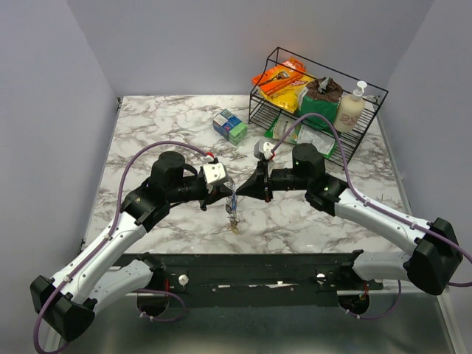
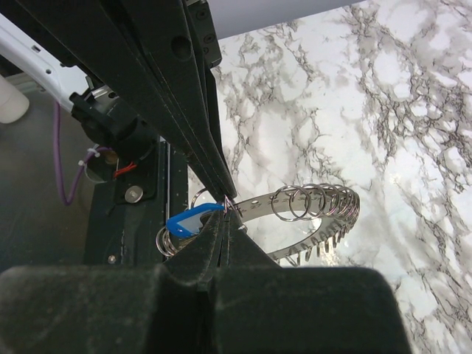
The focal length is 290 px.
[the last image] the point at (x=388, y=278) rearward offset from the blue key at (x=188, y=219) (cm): 16.0
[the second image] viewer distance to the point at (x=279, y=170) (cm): 42.3
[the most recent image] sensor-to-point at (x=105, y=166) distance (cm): 50.1
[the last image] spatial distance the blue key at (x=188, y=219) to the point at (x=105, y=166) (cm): 39.6
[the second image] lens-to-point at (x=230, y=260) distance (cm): 8.3
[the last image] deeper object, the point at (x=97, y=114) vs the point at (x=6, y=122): point at (x=6, y=122)
